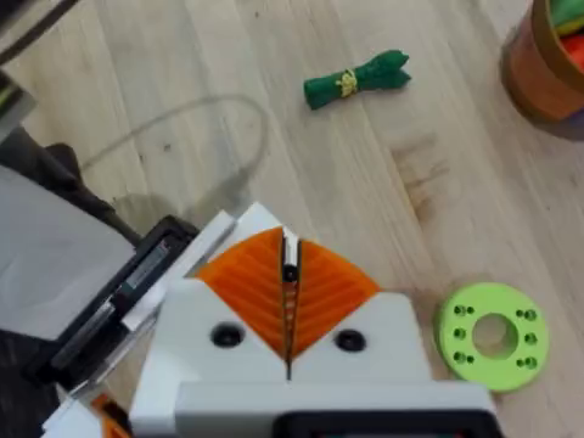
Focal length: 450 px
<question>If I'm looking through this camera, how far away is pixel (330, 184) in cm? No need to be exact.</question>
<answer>42</answer>
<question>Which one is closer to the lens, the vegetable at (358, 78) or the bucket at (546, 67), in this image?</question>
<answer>bucket</answer>
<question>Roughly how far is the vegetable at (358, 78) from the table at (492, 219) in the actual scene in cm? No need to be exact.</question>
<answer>18</answer>
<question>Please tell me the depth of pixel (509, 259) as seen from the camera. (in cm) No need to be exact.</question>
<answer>41</answer>
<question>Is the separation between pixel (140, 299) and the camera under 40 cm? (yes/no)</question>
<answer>yes</answer>
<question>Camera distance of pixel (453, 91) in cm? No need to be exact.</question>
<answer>43</answer>
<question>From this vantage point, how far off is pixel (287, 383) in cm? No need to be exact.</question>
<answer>11</answer>
